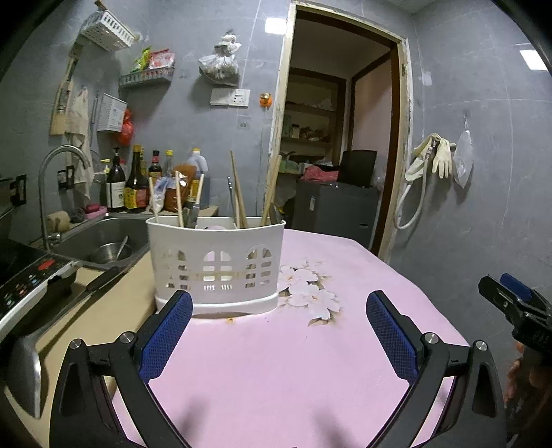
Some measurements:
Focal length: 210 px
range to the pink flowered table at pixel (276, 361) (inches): 8.0
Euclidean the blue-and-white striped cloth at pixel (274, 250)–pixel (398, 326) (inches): not in this picture
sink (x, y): (103, 241)
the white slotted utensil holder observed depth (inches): 9.6
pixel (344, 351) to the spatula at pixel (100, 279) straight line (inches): 14.3
